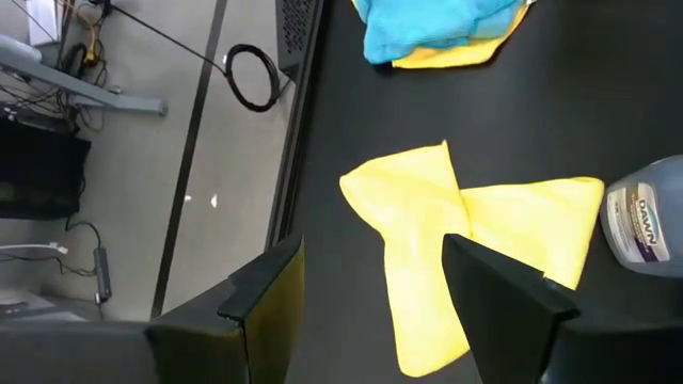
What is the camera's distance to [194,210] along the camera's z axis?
1.701m

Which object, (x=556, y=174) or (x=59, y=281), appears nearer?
(x=556, y=174)

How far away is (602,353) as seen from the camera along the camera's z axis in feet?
0.161

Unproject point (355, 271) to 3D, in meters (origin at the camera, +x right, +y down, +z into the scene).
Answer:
(0.015, 0.098, 0.448)

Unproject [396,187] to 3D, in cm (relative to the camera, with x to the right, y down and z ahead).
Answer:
(5.9, -1.0, 39.2)

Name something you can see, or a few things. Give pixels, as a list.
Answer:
- flat yellow towel (470, 235)

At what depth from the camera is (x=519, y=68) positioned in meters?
0.405

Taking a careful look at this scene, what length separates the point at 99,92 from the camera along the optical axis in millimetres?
1855

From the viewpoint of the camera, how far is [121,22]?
214.8 centimetres

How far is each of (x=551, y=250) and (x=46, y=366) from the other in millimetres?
399

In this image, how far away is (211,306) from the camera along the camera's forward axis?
0.064 m

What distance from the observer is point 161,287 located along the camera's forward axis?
171.9 centimetres

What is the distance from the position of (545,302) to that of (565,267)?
0.338 metres

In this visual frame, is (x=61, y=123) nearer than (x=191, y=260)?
No

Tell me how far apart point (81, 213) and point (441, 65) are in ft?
7.693

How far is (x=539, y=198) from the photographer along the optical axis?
0.360m

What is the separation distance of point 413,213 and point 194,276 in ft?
5.071

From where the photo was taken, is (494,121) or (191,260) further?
(191,260)
